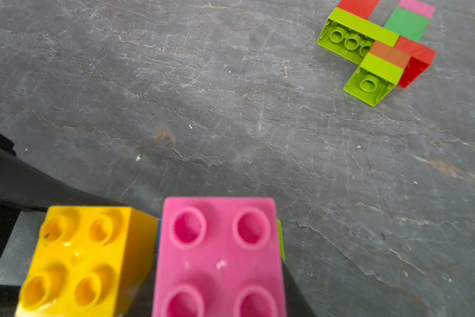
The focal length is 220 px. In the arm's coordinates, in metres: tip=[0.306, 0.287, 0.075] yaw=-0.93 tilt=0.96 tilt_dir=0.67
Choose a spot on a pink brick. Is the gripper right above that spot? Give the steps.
Pink brick: at (220, 282)
Where the gripper would land: (218, 252)
Offset right in the image ~ 0.002 m
Offset up in the image ~ -0.007 m
Image right, in the arm's axes = (cos(yaw), sin(yaw)) = (cos(-0.93), sin(-0.93)) = (0.598, -0.802)
Image up, in the arm's axes = (-sin(yaw), cos(yaw)) = (0.802, 0.598)
Move = offset right * image right + offset up * image up = 0.002 * (0.598, -0.802) + (-0.007) * (0.802, 0.598) = (-0.004, -0.006) m
Goal = tip + move = (0.306, 0.287) + (-0.004, -0.006) = (0.302, 0.281) m
Length of the move = sqrt((-0.004)**2 + (-0.006)**2) = 0.007 m
Lined up (within 0.02 m)? 0.007 < 0.02, so yes
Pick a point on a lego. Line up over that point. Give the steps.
Lego: at (422, 54)
Where the gripper would land: (218, 252)
Offset right in the image ~ 0.178 m
Offset up in the image ~ 0.147 m
Image right, in the arm's axes = (cos(yaw), sin(yaw)) = (cos(-0.93), sin(-0.93)) = (0.598, -0.802)
Image up, in the arm's axes = (-sin(yaw), cos(yaw)) = (0.802, 0.598)
Move = offset right * image right + offset up * image up = 0.178 * (0.598, -0.802) + 0.147 * (0.802, 0.598) = (0.224, -0.055) m
Goal = tip + move = (0.306, 0.287) + (0.224, -0.055) = (0.530, 0.232) m
Length of the move = sqrt(0.224**2 + (-0.055)**2) = 0.231 m
Lined up before the move (within 0.02 m)? 0.231 >= 0.02, so no
